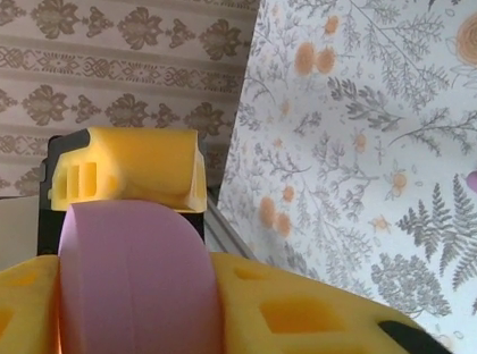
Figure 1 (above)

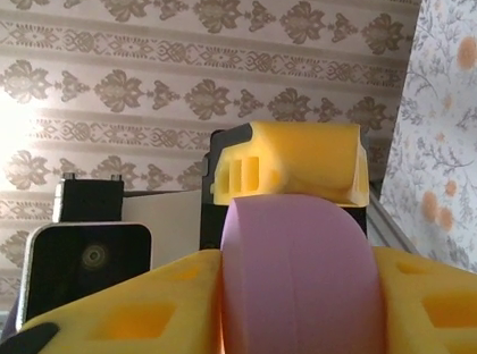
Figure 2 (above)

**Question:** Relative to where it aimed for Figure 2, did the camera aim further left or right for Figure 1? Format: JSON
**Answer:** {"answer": "right"}

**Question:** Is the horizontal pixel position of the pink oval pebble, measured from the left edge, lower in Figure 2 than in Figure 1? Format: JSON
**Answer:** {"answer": "no"}

